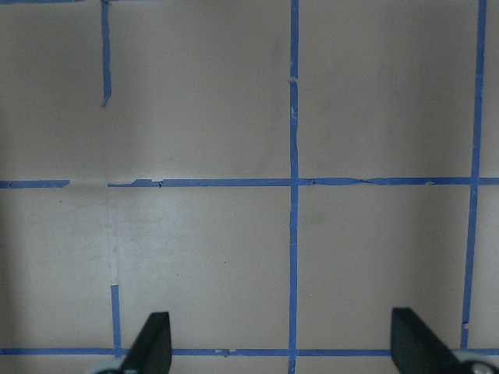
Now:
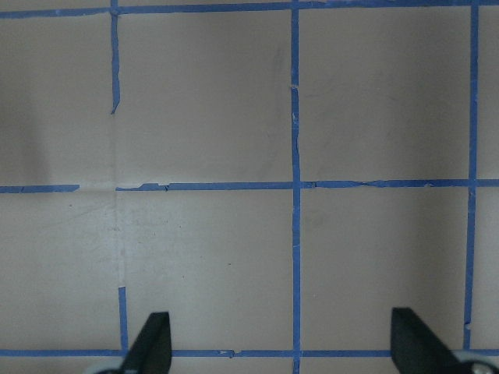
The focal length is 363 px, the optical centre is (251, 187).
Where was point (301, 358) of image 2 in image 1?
[297, 357]
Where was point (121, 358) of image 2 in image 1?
[117, 357]
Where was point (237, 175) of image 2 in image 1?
[233, 171]
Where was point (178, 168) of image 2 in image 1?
[172, 164]
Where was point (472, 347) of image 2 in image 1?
[469, 346]
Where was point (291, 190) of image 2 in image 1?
[288, 187]
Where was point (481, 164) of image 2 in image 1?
[484, 161]
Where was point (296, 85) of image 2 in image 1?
[295, 78]
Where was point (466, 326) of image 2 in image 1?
[464, 326]
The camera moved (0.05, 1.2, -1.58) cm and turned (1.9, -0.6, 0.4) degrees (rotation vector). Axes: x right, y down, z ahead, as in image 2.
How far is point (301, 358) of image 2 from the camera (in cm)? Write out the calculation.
Same point in image 1: (297, 357)
Lens distortion: small
With the camera's turn undone = (297, 357) rotated by (-1.9, 0.6, -0.4) degrees = (303, 372)
Shift in y = 372 - 358 = 14 px
Pixels from centre = 372 - 187 = 185 px
Depth = (focal length * move down - pixels from centre * move ahead) / shift = (363 * 1.2 - 185 * (-1.58)) / 14 = (435.6 - (-292.3)) / 14 = 727.9 / 14 = 52.0 cm
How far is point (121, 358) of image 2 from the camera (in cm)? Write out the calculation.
Same point in image 1: (117, 357)
Lens distortion: small
With the camera's turn undone = (117, 357) rotated by (-1.9, 0.6, -0.4) degrees = (120, 372)
Shift in y = 372 - 358 = 14 px
Pixels from centre = 372 - 187 = 185 px
Depth = (focal length * move down - pixels from centre * move ahead) / shift = (363 * 1.2 - 185 * (-1.58)) / 14 = (435.6 - (-292.3)) / 14 = 727.9 / 14 = 52.0 cm
